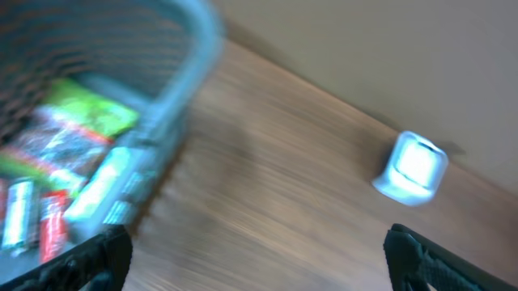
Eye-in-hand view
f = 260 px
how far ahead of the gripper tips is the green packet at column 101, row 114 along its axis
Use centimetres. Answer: About 35.0 centimetres.
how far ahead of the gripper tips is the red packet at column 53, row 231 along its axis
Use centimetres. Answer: About 21.8 centimetres.
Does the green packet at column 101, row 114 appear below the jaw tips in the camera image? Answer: No.
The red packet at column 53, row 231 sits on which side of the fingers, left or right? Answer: Left.
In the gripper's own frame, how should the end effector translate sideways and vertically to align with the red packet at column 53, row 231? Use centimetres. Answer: Left by 30.5 centimetres, down by 21.0 centimetres.
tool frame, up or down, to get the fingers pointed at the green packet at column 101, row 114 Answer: Down.
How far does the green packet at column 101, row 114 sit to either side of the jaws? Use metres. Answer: Left by 0.269 metres.
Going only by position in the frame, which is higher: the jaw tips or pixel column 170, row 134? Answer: Pixel column 170, row 134.
